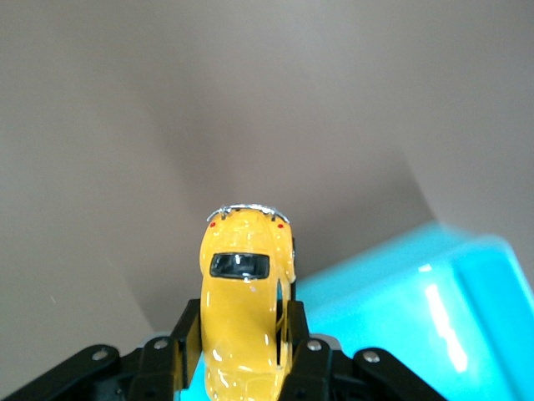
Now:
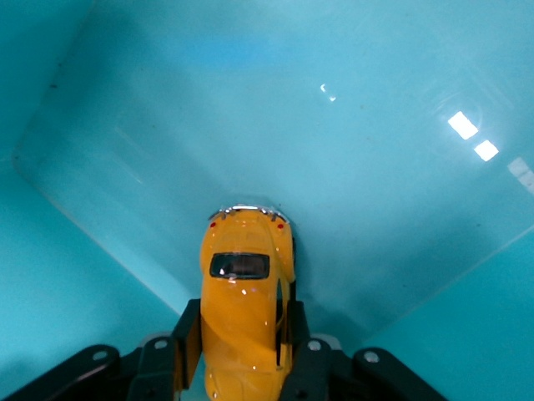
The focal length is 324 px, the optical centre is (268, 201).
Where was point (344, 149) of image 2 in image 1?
hidden
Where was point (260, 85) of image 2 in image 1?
hidden
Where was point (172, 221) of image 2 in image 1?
hidden
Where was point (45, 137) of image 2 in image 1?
hidden
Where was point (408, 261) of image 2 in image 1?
out of view
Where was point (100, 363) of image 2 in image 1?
on the gripper
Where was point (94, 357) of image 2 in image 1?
on the gripper
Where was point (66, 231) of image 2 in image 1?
hidden
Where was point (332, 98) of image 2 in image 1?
hidden
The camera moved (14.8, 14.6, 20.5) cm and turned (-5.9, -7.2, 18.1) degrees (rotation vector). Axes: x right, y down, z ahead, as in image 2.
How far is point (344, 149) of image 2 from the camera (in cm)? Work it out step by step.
Match in image 1: hidden, so can't triangulate
Depth ≈ 15.1 cm
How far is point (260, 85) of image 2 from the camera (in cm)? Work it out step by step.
Match in image 1: hidden, so can't triangulate
Depth ≈ 14.9 cm
